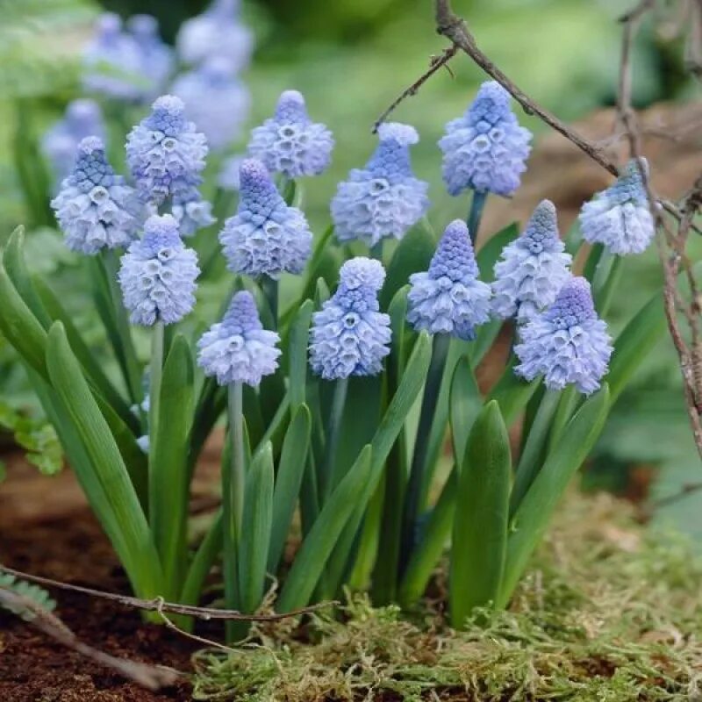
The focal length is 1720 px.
Could you estimate how far the strap-shaped green leaf near (104,467) is from the camera? -> Roughly 0.513 m from the viewpoint.
What distance separates the green flower stem near (423,445) from the camera? -> Roughly 0.542 m from the viewpoint.
For this image, determine the depth of the green leaf near (480,518). -> Maybe 0.516 m.
How far does the camera sit from the spot at pixel (642,344)? -> Somewhere near 0.523 m.
What distance separates the spot at pixel (491,602) from the camera? -> Around 0.539 m.
